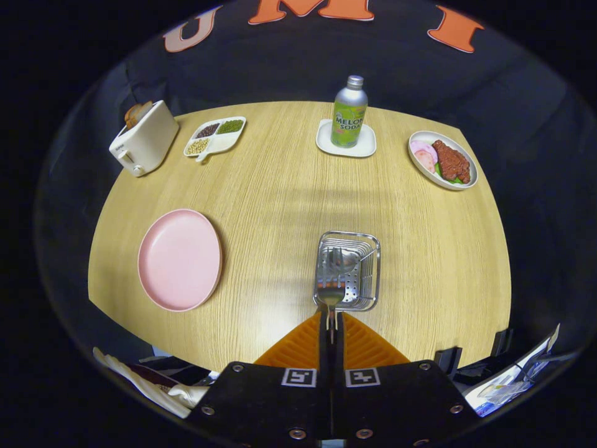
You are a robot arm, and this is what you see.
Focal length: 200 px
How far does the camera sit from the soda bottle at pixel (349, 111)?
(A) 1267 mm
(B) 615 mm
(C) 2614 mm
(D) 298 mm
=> D
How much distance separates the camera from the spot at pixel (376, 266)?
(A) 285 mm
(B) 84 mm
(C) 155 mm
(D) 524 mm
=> A
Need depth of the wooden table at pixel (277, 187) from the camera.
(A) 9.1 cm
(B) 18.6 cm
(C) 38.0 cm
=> C
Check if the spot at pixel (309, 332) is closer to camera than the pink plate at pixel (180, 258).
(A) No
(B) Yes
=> B
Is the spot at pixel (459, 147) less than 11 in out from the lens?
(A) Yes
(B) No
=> B
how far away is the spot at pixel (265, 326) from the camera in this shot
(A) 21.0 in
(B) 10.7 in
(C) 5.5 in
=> B
